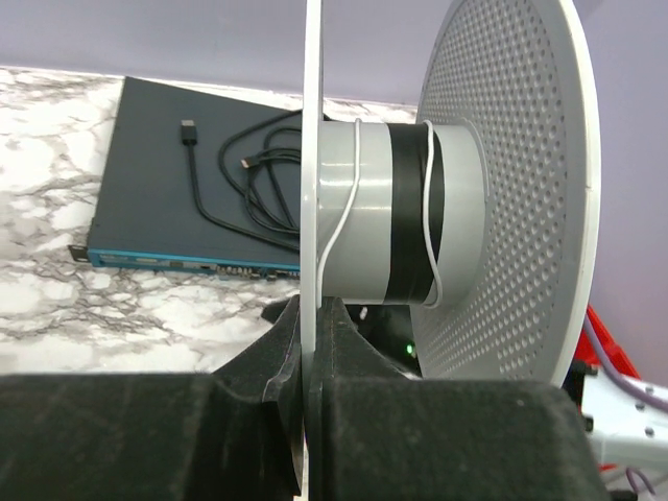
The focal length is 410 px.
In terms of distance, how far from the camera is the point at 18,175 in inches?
20.52

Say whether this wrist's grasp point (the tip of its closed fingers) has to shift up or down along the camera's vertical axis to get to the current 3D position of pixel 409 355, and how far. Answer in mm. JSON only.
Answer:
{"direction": "down", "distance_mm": 66}

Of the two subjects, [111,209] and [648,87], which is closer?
[111,209]

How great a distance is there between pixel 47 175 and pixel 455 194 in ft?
1.91

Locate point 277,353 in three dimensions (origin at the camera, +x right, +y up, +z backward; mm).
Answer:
(-13, -22, -91)

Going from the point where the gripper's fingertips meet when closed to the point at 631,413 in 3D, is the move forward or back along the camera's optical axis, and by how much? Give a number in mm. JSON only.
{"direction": "forward", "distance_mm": 151}

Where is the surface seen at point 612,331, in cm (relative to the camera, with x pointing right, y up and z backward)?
(52.8, -14.5, -77.5)

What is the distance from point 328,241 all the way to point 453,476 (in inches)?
4.61

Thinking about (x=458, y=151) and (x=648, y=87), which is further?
(x=648, y=87)

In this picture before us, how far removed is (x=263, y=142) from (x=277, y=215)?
13.2cm

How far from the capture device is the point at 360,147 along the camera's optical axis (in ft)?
0.49

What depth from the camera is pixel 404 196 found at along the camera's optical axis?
145 millimetres

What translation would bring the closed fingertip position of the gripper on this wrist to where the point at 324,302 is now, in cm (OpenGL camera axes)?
(0.2, 0.4, 1.6)

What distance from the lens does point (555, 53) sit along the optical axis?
0.10 m

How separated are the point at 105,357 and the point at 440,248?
0.46m

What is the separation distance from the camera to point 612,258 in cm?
76.9

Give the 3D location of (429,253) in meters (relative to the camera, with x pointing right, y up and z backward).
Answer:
(0.033, 0.001, -0.147)

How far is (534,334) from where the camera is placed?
0.366 ft

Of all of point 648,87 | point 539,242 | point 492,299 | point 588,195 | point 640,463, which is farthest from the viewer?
point 648,87

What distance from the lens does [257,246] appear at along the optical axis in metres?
0.55

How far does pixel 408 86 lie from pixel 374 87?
0.08m

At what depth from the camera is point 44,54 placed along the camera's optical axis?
59.5cm

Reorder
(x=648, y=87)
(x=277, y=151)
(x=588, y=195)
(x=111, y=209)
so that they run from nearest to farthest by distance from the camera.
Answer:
1. (x=588, y=195)
2. (x=111, y=209)
3. (x=277, y=151)
4. (x=648, y=87)

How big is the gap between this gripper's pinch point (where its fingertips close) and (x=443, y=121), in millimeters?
101

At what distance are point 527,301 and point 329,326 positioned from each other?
5.7 centimetres

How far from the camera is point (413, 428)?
0.03m

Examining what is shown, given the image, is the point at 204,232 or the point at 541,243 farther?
the point at 204,232
